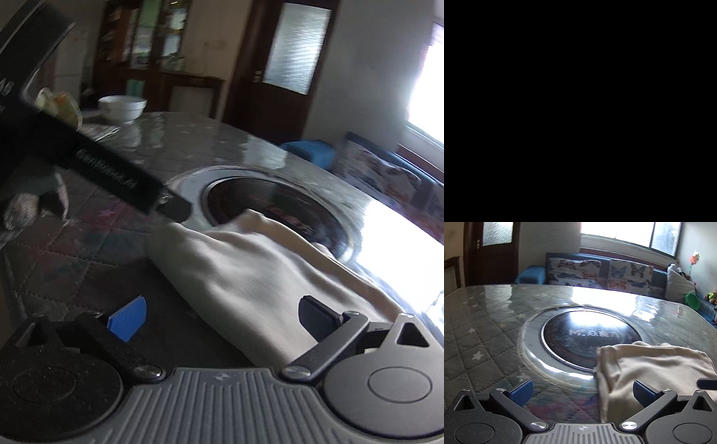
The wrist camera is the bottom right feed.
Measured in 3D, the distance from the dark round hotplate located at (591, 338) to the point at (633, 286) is 1.71m.
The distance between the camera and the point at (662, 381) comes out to 0.21m.
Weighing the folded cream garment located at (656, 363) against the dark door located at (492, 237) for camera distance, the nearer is the folded cream garment.
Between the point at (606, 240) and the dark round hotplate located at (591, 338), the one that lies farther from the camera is the point at (606, 240).
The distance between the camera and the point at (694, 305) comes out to 1.73m.
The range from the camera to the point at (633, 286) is 1.80m.
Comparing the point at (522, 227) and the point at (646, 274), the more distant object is the point at (646, 274).
